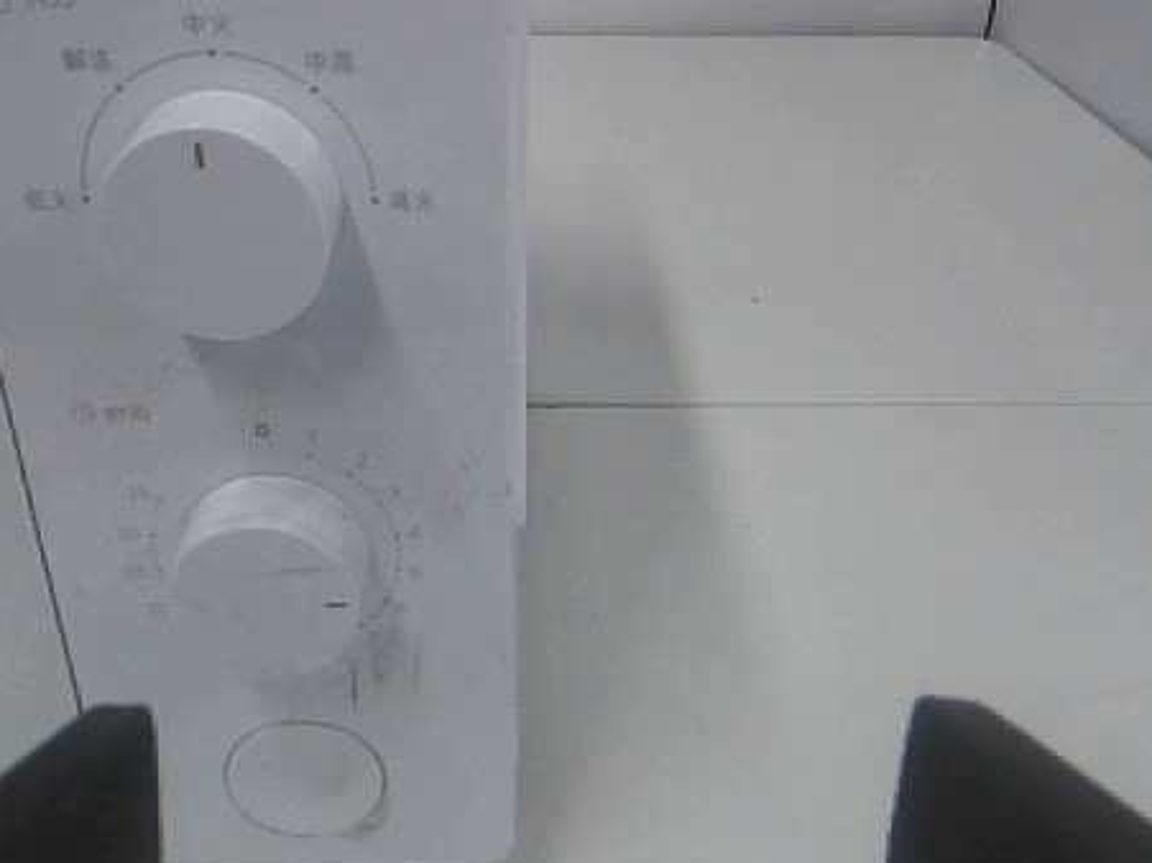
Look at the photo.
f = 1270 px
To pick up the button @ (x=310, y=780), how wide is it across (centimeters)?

3.6 cm.

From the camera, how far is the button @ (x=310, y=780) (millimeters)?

290 mm.

